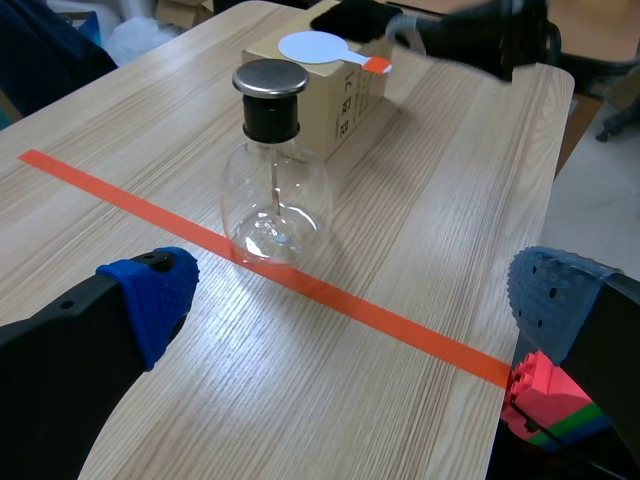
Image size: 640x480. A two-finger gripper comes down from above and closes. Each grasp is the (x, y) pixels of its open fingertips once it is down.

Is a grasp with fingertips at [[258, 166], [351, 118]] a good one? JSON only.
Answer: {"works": false, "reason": "slips"}

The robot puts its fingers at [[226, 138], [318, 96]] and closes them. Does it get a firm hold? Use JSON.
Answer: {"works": true}

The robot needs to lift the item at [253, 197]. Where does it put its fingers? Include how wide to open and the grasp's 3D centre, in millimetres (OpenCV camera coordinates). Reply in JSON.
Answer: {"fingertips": [[227, 132], [320, 103]], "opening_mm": 72, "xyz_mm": [-33, -91, 274]}

